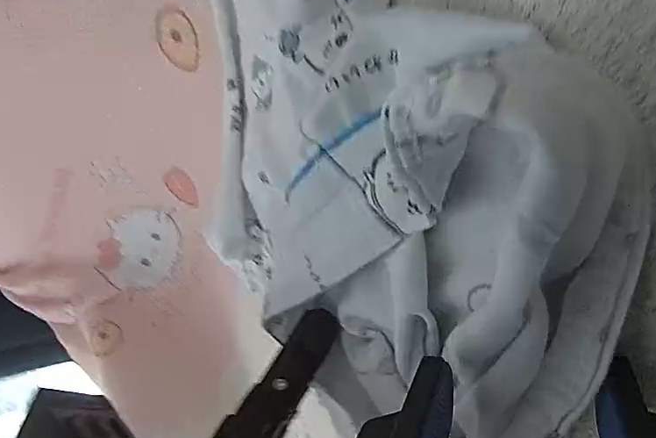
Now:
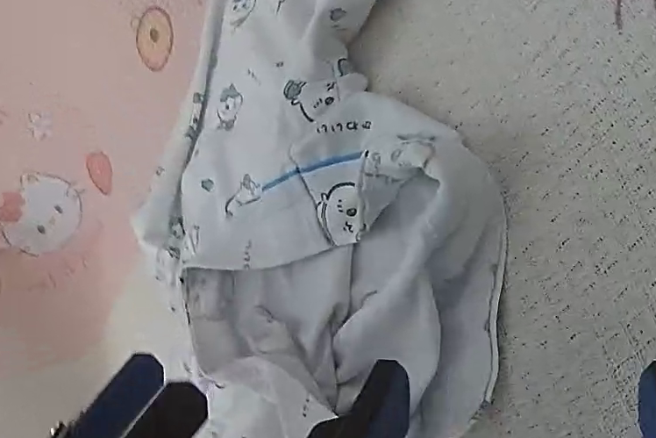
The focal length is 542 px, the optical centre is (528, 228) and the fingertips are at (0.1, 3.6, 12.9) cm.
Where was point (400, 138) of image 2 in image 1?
[433, 72]
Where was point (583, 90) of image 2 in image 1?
out of view
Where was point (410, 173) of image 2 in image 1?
[467, 124]
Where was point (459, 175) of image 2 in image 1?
[553, 97]
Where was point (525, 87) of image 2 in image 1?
out of view
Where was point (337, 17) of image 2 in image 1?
out of view
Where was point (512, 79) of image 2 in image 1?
out of view
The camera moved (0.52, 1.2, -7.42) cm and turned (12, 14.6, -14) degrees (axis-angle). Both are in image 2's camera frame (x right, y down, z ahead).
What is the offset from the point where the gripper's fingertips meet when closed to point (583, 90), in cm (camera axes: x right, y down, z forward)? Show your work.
In image 1: out of view, so can't triangulate
Depth ≈ 15.7 cm
Right of the camera = (x − centre x) × depth ÷ focal length = (583 − 528) × 15.7 ÷ 542 = 1.6 cm
Down from the camera = (y − centre y) × depth ÷ focal length = (90 − 228) × 15.7 ÷ 542 = -4.0 cm
Offset = (right, down, depth) − fingertips = (1.6, -4.0, 15.7) − (0.1, 3.6, 12.9) = (1.5, -7.6, 2.8) cm
Between the fingers? no
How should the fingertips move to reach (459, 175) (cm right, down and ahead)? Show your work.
In image 1: (553, 97)
Lens distortion: small
With the camera's turn undone = (553, 97) rotated by (-12, -14.6, 14) degrees = (432, 204)
Disparity in y = 204 − 175 = 29 px
Pixels from centre = 204 − 228 = -24 px
Depth = (focal length × move down − pixels from centre × move ahead) ÷ disparity = (542 × 1.2 − (-24) × (-7.42)) ÷ 29 = (650.4 − 178.08) ÷ 29 = 472.32 ÷ 29 = 16.3 cm
Right of the camera = (x − centre x) × depth ÷ focal length = (459 − 528) × 16.3 ÷ 542 = -2.1 cm
Down from the camera = (y − centre y) × depth ÷ focal length = (175 − 228) × 16.3 ÷ 542 = -1.6 cm
Offset = (right, down, depth) − fingertips = (-2.1, -1.6, 16.3) − (0.1, 3.6, 12.9) = (-2.2, -5.2, 3.4) cm
Between the fingers? no
